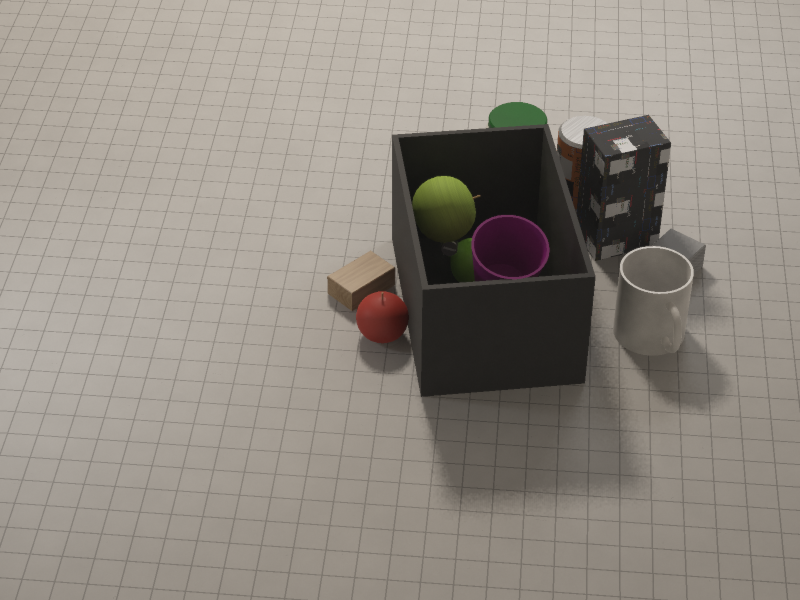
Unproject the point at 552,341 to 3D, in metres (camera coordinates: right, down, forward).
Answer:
(0.180, 0.049, 2.106)

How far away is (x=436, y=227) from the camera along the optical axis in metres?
2.195

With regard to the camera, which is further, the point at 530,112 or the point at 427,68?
the point at 427,68

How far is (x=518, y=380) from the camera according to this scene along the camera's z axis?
2142 mm

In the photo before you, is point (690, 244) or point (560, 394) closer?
point (560, 394)

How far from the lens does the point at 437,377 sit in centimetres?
212.2

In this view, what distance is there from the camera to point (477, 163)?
228.9cm

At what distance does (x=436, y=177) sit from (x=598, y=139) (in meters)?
0.212

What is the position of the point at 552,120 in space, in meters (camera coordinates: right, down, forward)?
(0.219, -0.258, 2.566)

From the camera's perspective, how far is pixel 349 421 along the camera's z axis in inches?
83.01

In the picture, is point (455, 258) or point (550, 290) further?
point (455, 258)

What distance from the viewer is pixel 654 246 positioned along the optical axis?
2.195 metres

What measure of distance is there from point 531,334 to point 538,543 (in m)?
0.261

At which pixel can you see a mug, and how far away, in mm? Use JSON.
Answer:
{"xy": [650, 311], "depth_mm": 2149}

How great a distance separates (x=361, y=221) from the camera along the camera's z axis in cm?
239.1

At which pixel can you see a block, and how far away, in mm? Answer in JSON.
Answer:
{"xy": [360, 279], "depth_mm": 2254}

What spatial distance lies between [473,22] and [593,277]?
32.53 inches

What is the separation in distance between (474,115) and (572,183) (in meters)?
0.256

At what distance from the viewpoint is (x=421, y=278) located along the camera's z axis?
6.702 feet
